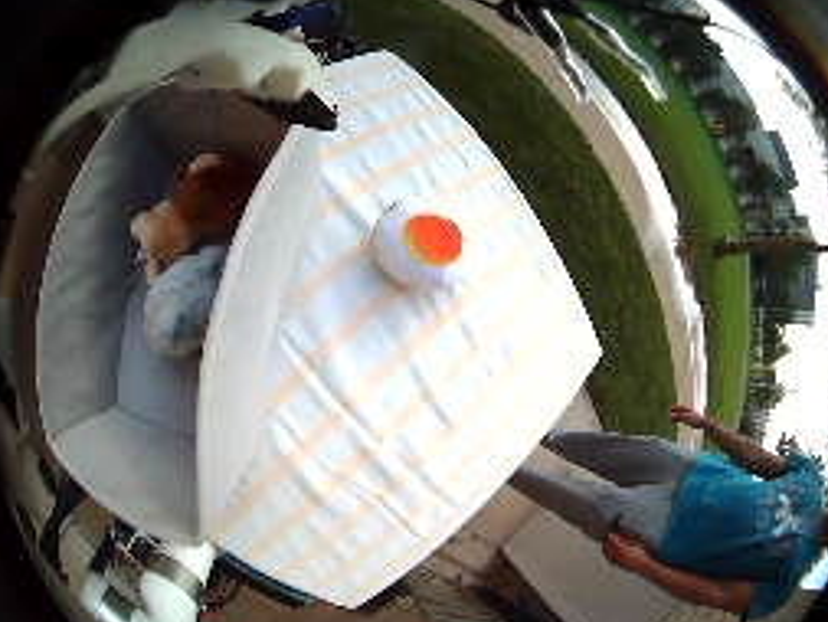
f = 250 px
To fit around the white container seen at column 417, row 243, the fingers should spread 0.09 metres.
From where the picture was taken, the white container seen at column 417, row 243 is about 0.23 metres away.
